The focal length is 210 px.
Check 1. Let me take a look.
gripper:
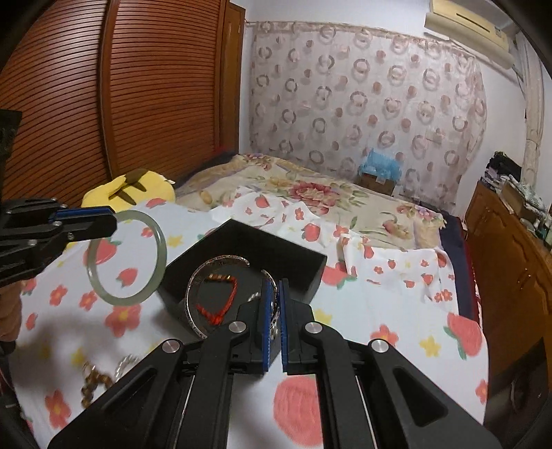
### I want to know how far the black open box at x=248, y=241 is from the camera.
25.8cm

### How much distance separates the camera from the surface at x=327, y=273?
26.9cm

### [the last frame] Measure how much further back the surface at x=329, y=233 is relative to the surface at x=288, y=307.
67.1cm

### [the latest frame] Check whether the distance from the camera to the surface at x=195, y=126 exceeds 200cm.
No

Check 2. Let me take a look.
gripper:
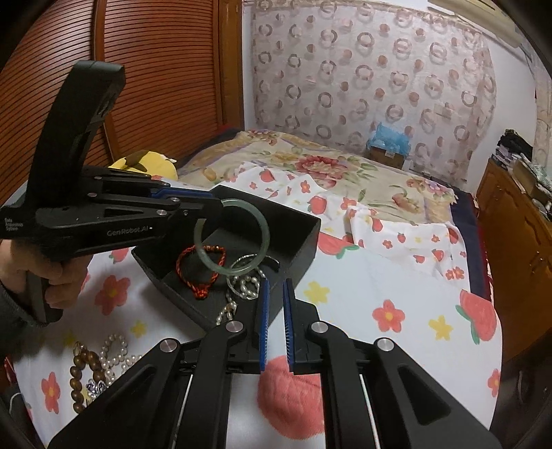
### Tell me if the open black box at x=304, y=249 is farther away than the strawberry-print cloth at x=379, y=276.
No

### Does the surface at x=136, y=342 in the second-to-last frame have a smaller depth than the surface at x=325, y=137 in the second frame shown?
Yes

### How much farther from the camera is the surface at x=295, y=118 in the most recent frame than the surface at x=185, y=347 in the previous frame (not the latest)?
181.6cm

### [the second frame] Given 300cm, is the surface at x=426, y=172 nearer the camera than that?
Yes

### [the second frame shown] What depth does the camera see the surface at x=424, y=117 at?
126.1cm

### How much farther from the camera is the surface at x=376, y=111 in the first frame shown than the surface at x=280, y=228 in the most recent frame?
126.1cm

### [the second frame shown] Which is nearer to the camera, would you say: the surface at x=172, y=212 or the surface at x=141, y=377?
The surface at x=141, y=377

